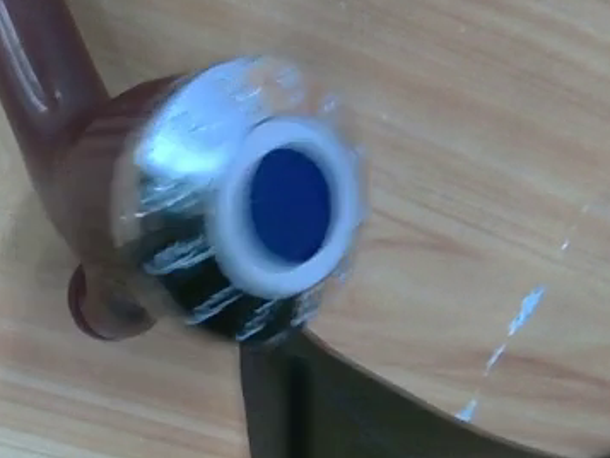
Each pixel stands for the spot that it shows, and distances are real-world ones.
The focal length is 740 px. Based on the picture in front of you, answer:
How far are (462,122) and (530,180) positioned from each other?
2.4 cm

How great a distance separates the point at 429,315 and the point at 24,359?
0.334 ft

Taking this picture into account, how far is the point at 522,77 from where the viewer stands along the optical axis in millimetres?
177

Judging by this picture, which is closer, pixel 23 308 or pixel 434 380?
pixel 23 308

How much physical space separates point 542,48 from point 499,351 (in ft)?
0.25

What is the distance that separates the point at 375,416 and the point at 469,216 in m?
0.10

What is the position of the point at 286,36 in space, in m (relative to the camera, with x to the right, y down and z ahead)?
(-0.004, -0.041, 0.159)

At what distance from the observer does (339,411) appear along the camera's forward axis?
9.5 cm

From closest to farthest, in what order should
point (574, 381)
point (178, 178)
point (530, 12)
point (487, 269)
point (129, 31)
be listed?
point (178, 178) < point (129, 31) < point (530, 12) < point (487, 269) < point (574, 381)

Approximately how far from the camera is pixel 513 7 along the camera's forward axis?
0.17 m

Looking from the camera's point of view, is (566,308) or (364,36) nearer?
(364,36)

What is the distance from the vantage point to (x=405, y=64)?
169mm

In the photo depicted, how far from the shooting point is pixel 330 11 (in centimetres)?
16.0

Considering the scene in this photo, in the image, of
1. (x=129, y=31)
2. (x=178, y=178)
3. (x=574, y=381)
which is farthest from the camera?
(x=574, y=381)

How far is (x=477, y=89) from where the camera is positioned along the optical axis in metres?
0.18

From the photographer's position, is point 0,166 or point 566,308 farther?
point 566,308

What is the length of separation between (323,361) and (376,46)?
8.2cm

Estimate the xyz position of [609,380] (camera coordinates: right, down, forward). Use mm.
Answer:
(78, 40, 219)

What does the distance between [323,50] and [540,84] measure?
2.00 inches

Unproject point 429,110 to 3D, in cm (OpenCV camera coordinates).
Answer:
(2.7, -2.7, 17.5)

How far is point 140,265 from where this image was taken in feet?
0.31

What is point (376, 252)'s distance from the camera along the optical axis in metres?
0.19

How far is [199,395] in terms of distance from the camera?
18.9 centimetres
